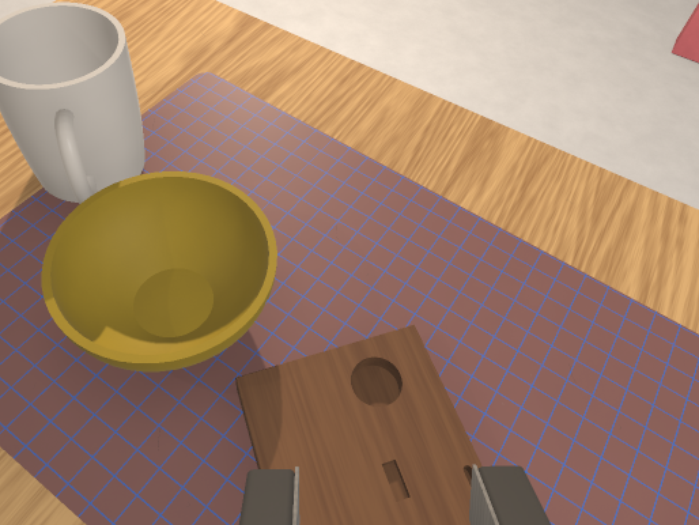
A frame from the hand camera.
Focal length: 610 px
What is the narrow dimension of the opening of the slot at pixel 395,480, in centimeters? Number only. 0.8
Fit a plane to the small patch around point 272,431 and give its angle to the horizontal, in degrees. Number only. 0
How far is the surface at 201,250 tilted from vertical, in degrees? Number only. 51
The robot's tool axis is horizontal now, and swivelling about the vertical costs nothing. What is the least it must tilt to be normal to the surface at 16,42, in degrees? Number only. 0
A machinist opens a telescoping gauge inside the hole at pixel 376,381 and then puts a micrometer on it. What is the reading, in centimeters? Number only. 2.8
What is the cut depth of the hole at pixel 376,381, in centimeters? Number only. 1.1
